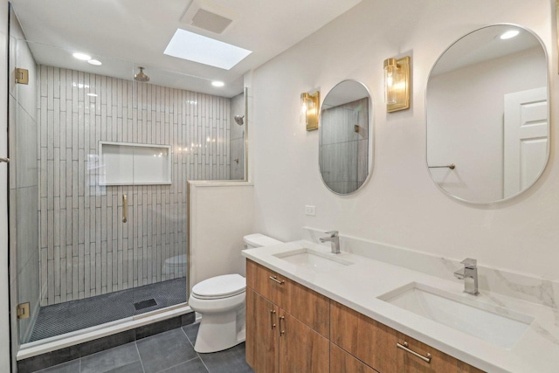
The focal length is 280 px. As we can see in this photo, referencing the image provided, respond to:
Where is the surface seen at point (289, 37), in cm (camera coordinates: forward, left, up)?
(235, -8, 126)

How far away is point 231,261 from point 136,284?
1022mm

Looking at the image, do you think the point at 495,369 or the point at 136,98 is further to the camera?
the point at 136,98

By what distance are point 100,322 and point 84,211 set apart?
1053 millimetres

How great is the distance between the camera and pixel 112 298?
278 centimetres

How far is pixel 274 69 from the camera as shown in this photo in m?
2.74

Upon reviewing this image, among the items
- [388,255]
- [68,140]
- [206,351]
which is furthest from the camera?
[68,140]

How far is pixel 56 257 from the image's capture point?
8.71 feet

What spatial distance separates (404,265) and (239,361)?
1450 millimetres

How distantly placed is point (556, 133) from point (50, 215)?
12.0 feet

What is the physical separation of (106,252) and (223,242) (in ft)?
3.84

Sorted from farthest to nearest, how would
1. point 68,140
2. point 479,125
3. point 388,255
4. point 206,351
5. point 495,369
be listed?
point 68,140 > point 206,351 > point 388,255 > point 479,125 > point 495,369

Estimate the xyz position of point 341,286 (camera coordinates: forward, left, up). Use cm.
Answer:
(136, -30, -48)

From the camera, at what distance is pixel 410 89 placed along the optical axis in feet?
5.33

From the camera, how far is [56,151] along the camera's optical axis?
2605mm

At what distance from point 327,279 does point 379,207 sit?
2.10 ft

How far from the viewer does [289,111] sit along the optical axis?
8.39 feet

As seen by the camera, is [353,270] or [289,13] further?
[289,13]

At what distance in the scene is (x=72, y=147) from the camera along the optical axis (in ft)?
8.75

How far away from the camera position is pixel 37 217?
2559 mm

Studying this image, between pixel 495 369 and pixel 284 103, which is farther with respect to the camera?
pixel 284 103

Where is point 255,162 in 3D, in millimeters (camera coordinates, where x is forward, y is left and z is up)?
(3084, 265, 270)

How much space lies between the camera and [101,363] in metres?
2.11
